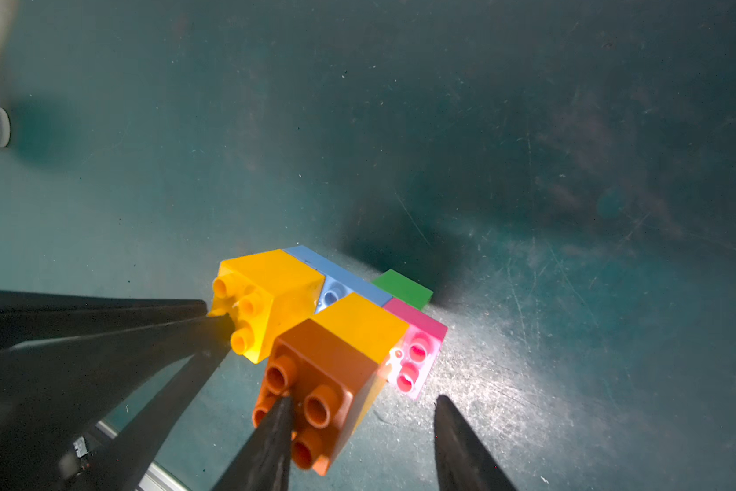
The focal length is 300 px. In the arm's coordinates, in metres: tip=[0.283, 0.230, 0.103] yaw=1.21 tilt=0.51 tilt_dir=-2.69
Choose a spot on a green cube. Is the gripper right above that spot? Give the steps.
Green cube: pixel (391, 282)
Going straight down, the gripper lands at: (356, 417)
Error right in the image: about -0.010 m, after correcting for the viewing angle (in raw pixels, the point is right of the landing spot)
Error up in the image: about 0.025 m
Image right, in the arm's axes = (cos(yaw), sin(yaw)) = (cos(1.21), sin(1.21)) = (0.353, 0.936)
Image up, in the arm's axes = (-sin(yaw), cos(yaw)) = (-0.936, 0.353)
Move = error right * image right + error up * image up = -0.010 * (0.353, 0.936) + 0.025 * (-0.936, 0.353) = (-0.027, -0.001) m
Goal = tip + move = (0.283, 0.230) + (-0.027, -0.001) = (0.256, 0.229) m
Distance to move = sqrt((-0.027)^2 + (-0.001)^2) = 0.027 m
Lined up (within 0.02 m)? 0.027 >= 0.02, so no
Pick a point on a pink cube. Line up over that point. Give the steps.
Pink cube: pixel (415, 353)
Going straight down, the gripper lands at: (356, 417)
Error right in the image: about 0.012 m
Error up in the image: about 0.008 m
Image right, in the arm's axes = (cos(yaw), sin(yaw)) = (cos(1.21), sin(1.21)) = (0.353, 0.936)
Image up, in the arm's axes = (-sin(yaw), cos(yaw)) = (-0.936, 0.353)
Move = error right * image right + error up * image up = 0.012 * (0.353, 0.936) + 0.008 * (-0.936, 0.353) = (-0.003, 0.014) m
Goal = tip + move = (0.283, 0.230) + (-0.003, 0.014) = (0.280, 0.244) m
Distance to move = sqrt((-0.003)^2 + 0.014^2) = 0.014 m
Lined up before the move (within 0.02 m)? 0.014 < 0.02, so yes
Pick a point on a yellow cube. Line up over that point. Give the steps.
Yellow cube: pixel (265, 286)
Going straight down, the gripper lands at: (356, 417)
Error right in the image: about -0.042 m
Error up in the image: about 0.034 m
Image right, in the arm's axes = (cos(yaw), sin(yaw)) = (cos(1.21), sin(1.21)) = (0.353, 0.936)
Image up, in the arm's axes = (-sin(yaw), cos(yaw)) = (-0.936, 0.353)
Move = error right * image right + error up * image up = -0.042 * (0.353, 0.936) + 0.034 * (-0.936, 0.353) = (-0.047, -0.027) m
Goal = tip + move = (0.283, 0.230) + (-0.047, -0.027) = (0.236, 0.203) m
Distance to move = sqrt((-0.047)^2 + (-0.027)^2) = 0.054 m
Lined up before the move (within 0.02 m)? 0.054 >= 0.02, so no
